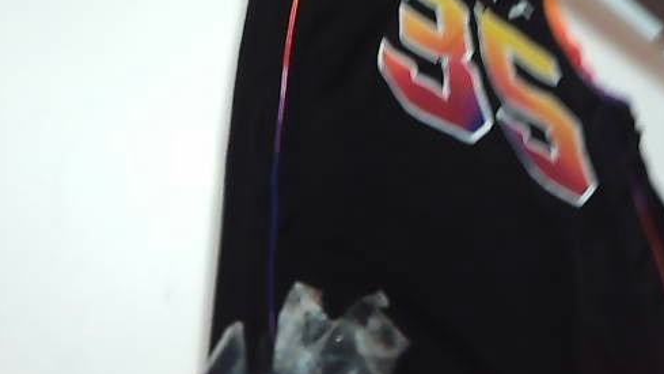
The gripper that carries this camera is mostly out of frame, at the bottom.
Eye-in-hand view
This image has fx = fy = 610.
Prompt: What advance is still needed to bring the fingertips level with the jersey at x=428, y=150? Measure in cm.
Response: 25.4 cm

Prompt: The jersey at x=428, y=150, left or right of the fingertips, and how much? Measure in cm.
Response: right: 7.8 cm

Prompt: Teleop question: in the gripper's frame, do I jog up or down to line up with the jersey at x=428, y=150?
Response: down

